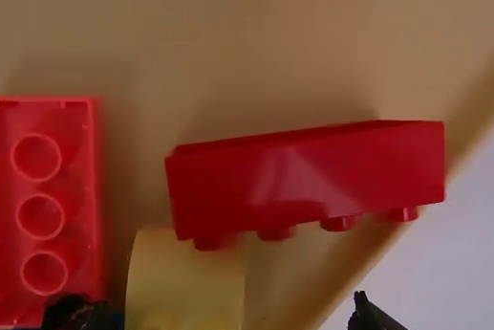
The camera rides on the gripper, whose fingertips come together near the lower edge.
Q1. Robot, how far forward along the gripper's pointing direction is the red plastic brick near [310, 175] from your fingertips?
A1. 10mm

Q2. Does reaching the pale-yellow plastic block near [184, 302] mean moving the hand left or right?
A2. Left

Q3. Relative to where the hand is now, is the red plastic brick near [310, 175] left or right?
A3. Right

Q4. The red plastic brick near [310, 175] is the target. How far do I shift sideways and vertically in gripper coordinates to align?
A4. 19mm right, then 36mm up

